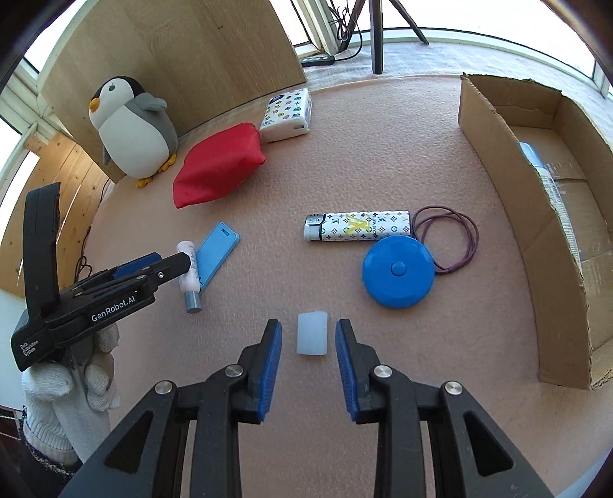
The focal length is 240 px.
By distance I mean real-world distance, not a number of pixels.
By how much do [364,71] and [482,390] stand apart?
1.308ft

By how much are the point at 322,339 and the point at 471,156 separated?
20.8 centimetres

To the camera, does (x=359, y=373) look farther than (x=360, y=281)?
No

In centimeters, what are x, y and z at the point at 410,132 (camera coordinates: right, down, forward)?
(10.2, -13.4, 19.4)

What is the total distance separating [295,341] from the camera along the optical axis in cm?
17.0

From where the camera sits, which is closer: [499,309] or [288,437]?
[499,309]

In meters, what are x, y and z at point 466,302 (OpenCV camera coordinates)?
(0.109, 0.024, 0.136)

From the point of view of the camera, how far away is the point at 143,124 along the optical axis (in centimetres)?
25.1

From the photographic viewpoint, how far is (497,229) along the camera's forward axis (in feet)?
0.461

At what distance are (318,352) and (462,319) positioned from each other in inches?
4.04

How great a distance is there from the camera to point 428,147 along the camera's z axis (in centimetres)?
18.2

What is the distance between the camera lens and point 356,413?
66 mm

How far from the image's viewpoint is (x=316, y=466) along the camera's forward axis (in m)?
0.131

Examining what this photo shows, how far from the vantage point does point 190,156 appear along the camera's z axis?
22.9 centimetres

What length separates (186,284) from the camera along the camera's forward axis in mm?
199

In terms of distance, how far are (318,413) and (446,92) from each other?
0.365 m

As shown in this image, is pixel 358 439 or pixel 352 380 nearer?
pixel 352 380

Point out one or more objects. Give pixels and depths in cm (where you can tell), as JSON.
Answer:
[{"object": "purple hair band", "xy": [448, 236]}, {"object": "cardboard box", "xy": [536, 230]}, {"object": "translucent white cap", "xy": [312, 332], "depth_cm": 16.2}, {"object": "patterned lighter", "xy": [358, 226], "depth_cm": 16.9}, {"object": "blue round tape measure", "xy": [397, 271], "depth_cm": 14.6}]
